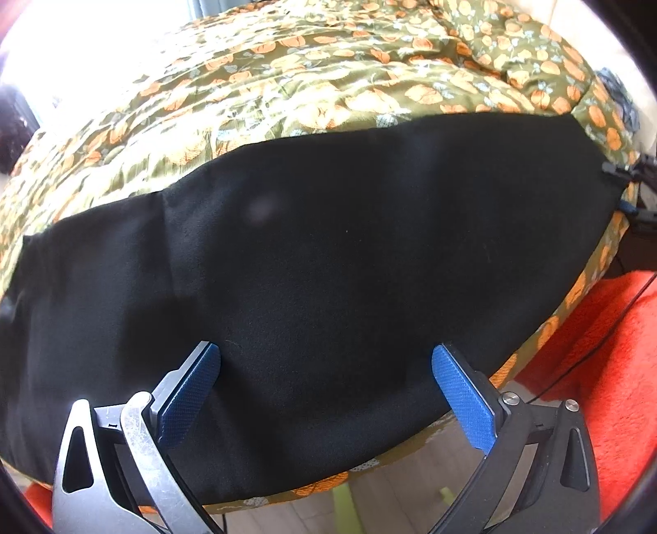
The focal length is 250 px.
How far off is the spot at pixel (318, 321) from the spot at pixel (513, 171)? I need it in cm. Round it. 18
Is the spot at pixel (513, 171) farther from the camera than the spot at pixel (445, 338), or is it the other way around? spot at pixel (513, 171)
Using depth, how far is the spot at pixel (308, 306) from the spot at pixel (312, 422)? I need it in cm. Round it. 5
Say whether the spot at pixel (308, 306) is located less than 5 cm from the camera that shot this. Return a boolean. false
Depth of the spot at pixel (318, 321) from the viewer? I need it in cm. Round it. 11
